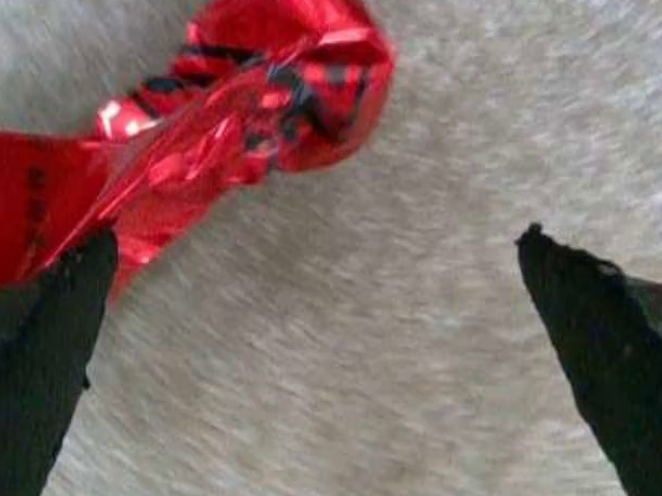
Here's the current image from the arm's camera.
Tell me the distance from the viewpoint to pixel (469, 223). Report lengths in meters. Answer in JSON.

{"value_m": 0.187}

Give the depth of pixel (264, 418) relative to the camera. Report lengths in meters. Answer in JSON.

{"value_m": 0.174}

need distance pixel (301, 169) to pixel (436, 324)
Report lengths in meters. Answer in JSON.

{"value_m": 0.060}

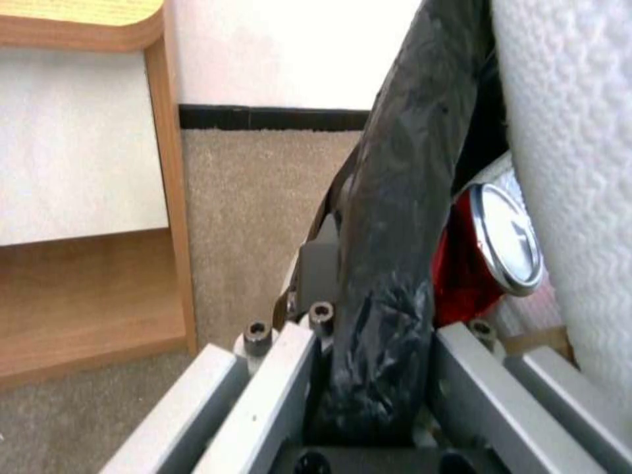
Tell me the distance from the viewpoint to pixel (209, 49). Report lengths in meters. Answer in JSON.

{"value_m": 0.632}

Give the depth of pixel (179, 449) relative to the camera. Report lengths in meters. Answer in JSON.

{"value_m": 0.062}

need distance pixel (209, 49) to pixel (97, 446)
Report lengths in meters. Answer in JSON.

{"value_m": 0.546}

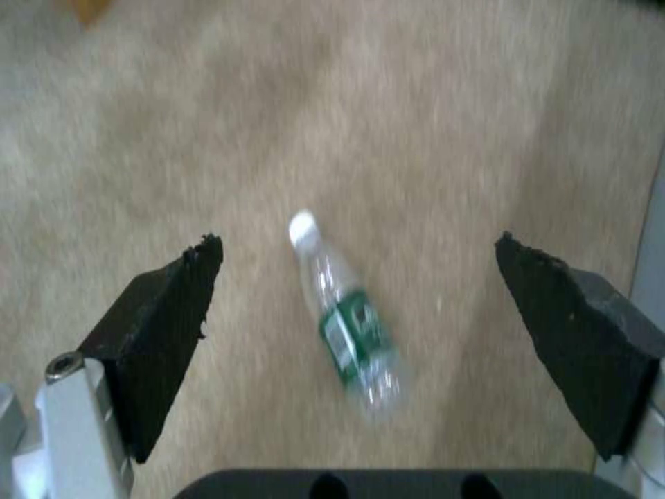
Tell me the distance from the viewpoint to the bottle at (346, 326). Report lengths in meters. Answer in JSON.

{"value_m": 0.322}

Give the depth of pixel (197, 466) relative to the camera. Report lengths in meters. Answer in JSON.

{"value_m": 0.344}

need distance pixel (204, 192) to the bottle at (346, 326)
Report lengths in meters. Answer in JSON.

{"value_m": 0.244}

